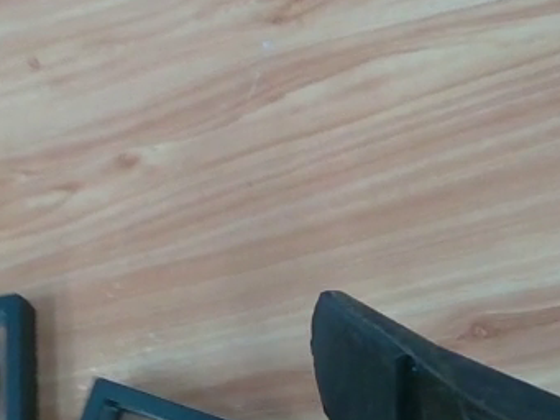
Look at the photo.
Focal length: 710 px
Q1. Checking: how far is the point at column 153, row 261 from my camera right now?
A. 11.5in B. 2.2in C. 3.8in D. 6.6in
A1. A

Q2. Okay, the point at column 404, row 251 versus the point at column 115, row 5: which one's closer to the camera?
A. the point at column 115, row 5 B. the point at column 404, row 251
A2. B

Q3. Compute the depth of the point at column 511, row 248 in camera coordinates.
A. 10.9in B. 7.4in
A3. A

Q4. How far back from the lens is the point at column 302, row 212?
A. 11.5in B. 17.9in C. 27.7in
A4. A

Q5. depth of the point at column 238, row 40
A. 26.8in B. 38.2in C. 18.7in D. 13.1in
A5. D

Q6. How far is it from the point at column 238, row 40 over to the point at column 506, row 86?
A. 2.4in B. 4.5in C. 8.6in
A6. B

Q7. If I drew a straight line from the point at column 115, row 5 to the point at column 302, row 212, how long would it be?
A. 2.2in B. 6.0in C. 3.6in
A7. B

